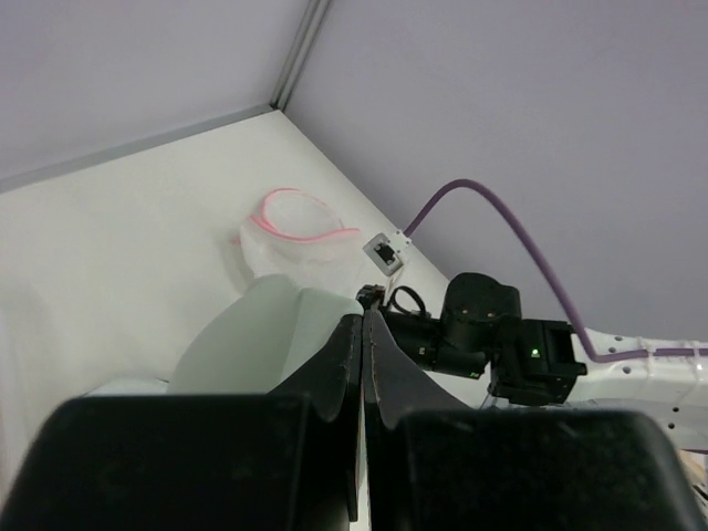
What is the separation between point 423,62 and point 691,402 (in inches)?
25.03

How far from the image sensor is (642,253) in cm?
70.8

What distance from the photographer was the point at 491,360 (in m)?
0.440

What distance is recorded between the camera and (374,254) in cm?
44.7

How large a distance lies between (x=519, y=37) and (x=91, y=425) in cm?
77.3

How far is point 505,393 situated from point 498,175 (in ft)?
1.531

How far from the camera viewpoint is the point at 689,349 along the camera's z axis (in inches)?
16.35

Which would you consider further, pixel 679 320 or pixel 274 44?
pixel 274 44

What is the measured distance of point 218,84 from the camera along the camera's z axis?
2.560 feet

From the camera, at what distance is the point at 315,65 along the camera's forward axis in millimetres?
879

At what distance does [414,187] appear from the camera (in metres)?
0.885

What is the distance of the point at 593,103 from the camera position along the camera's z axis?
25.52 inches

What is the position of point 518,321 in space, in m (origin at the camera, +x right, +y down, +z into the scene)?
(0.150, 0.052, 0.407)

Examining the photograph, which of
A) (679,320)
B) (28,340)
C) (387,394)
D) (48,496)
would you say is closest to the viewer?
(48,496)

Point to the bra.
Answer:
[253, 331]

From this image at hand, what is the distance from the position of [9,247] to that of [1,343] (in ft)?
0.435

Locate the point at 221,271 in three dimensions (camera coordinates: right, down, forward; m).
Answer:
(-0.209, 0.008, 0.656)

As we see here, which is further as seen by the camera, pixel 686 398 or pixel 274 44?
pixel 274 44
